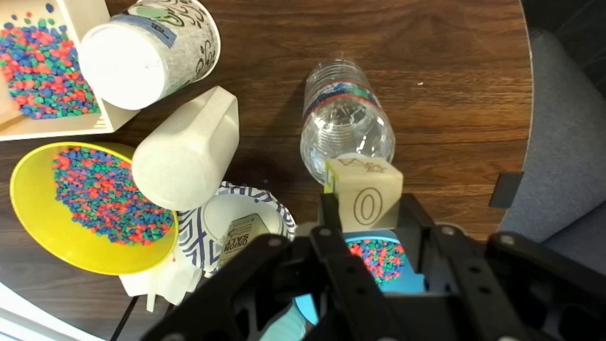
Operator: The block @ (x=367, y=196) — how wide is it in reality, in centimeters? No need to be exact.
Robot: 3 cm.
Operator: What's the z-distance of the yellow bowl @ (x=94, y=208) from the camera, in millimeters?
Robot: 427 mm.
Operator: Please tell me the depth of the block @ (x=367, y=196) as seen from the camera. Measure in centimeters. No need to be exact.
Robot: 16 cm.
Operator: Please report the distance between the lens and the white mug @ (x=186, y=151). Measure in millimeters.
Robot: 294 mm.
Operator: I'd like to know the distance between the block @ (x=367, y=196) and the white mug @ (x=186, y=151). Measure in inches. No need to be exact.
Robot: 7 in.
